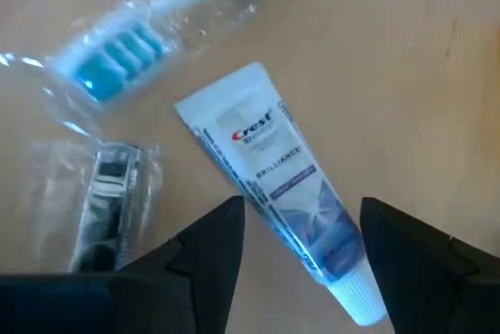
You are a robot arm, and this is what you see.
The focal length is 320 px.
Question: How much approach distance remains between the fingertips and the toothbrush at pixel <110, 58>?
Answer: 0.5 centimeters

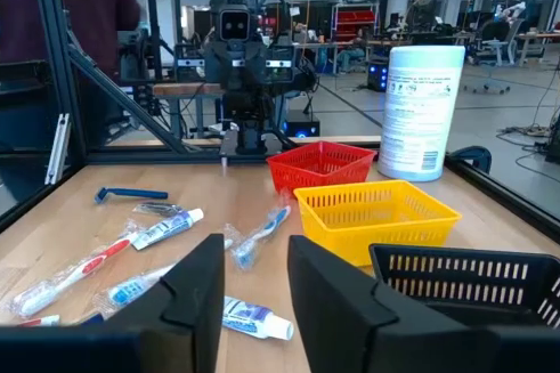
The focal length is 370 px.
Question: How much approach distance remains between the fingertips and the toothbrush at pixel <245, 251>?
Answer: 29.0 centimeters

